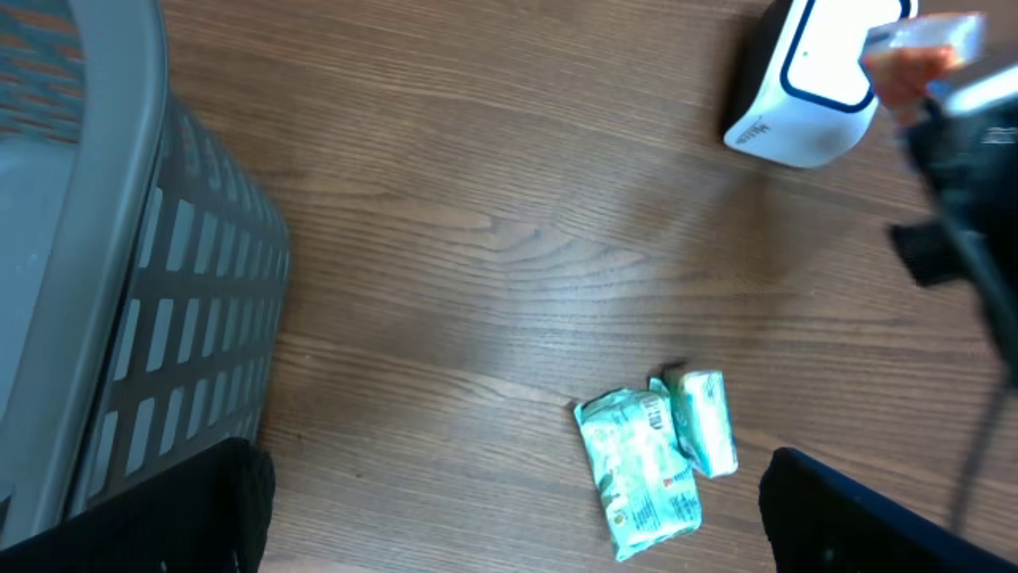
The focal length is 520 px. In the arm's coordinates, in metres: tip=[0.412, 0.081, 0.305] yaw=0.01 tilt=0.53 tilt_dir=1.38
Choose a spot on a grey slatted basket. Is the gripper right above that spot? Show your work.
Grey slatted basket: at (132, 360)
Where the gripper would land: (463, 354)
Error right in the picture ≈ -0.114 m
Error up in the picture ≈ 0.013 m
Picture right, in the arm's axes = (cos(yaw), sin(yaw)) = (cos(0.01), sin(0.01)) = (1.000, 0.010)
Picture up, in the arm's axes = (-sin(yaw), cos(yaw)) = (-0.010, 1.000)
Move = error right * picture right + error up * picture up = -0.114 * (1.000, 0.010) + 0.013 * (-0.010, 1.000) = (-0.114, 0.012) m
Target = tip + move = (0.412, 0.081) + (-0.114, 0.012) = (0.298, 0.093) m
Distance to move = sqrt((-0.114)^2 + 0.012^2) = 0.115 m
Lined up (within 0.02 m)? 0.115 >= 0.02, so no
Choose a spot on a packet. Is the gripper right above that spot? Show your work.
Packet: at (641, 470)
Where the gripper would land: (463, 354)
Error right in the picture ≈ 0.133 m
Error up in the picture ≈ -0.083 m
Picture right, in the arm's axes = (cos(yaw), sin(yaw)) = (cos(0.01), sin(0.01)) = (1.000, 0.010)
Picture up, in the arm's axes = (-sin(yaw), cos(yaw)) = (-0.010, 1.000)
Move = error right * picture right + error up * picture up = 0.133 * (1.000, 0.010) + (-0.083) * (-0.010, 1.000) = (0.134, -0.082) m
Target = tip + move = (0.412, 0.081) + (0.134, -0.082) = (0.546, -0.001) m
Distance to move = sqrt(0.134^2 + (-0.082)^2) = 0.157 m
Lined up (within 0.02 m)? 0.157 >= 0.02, so no
